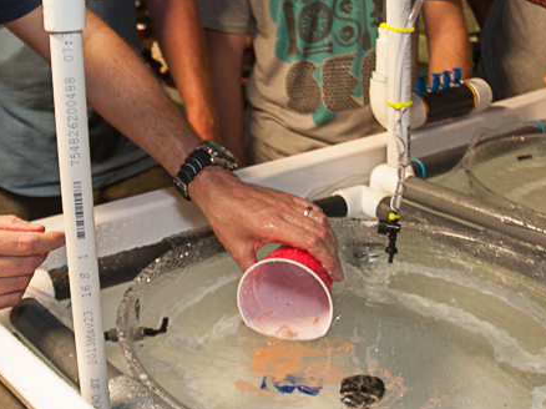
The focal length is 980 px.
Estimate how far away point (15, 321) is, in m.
0.98
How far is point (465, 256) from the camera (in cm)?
108.8
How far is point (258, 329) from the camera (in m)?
0.98
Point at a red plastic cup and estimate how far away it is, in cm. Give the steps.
Pixel: (287, 296)
Edge pixels: (241, 282), (333, 312)
Size in the image = √((333 − 241)² + (312 − 282)²) = 97 px
Physical size ≈ 9.9 cm
Depth = focal length × physical size / size in the image = 980 × 9.9 / 97 = 100.0 cm
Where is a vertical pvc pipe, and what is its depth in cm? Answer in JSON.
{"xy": [80, 216], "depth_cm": 78.3}
